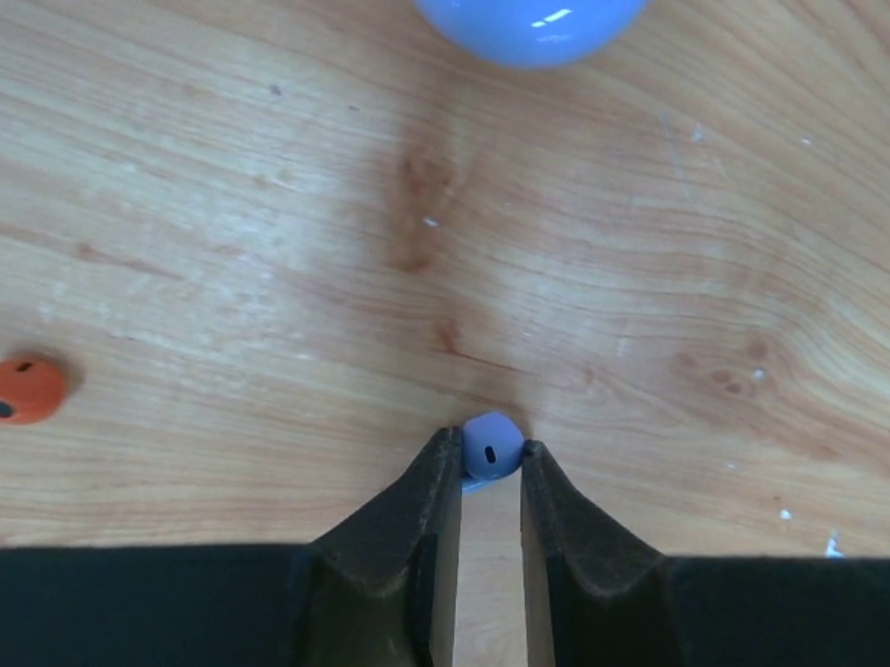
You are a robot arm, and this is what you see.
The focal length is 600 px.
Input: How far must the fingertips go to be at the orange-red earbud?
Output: 10.0 cm
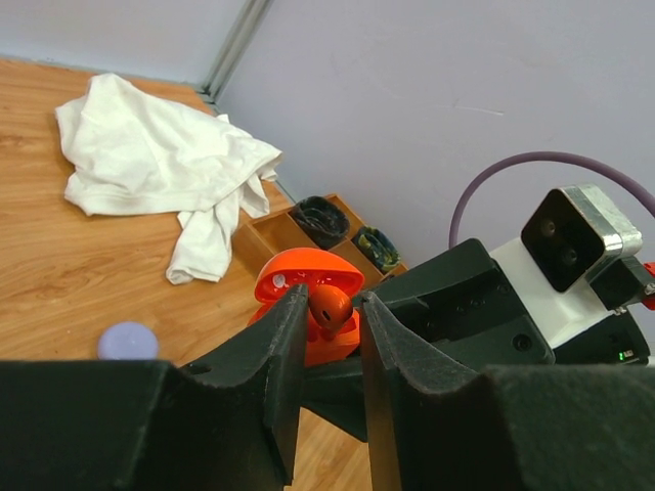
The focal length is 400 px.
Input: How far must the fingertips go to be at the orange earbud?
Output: 0.7 cm
